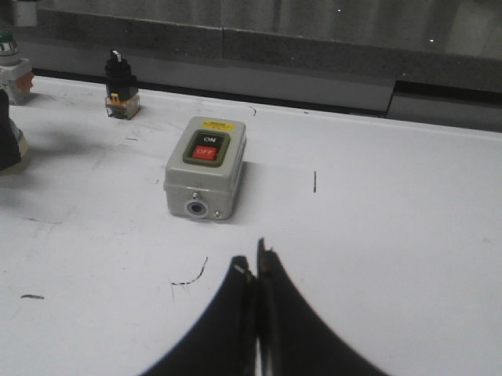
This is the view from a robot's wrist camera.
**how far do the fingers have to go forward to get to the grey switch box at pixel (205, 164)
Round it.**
That'd be 20 cm.

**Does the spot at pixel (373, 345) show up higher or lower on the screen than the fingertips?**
The spot at pixel (373, 345) is lower in the image.

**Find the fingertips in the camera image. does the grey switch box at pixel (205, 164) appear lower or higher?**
In the camera image, the grey switch box at pixel (205, 164) appears higher than the fingertips.

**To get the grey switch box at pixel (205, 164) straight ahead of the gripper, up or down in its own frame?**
You'd move down.

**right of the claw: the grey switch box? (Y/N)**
N

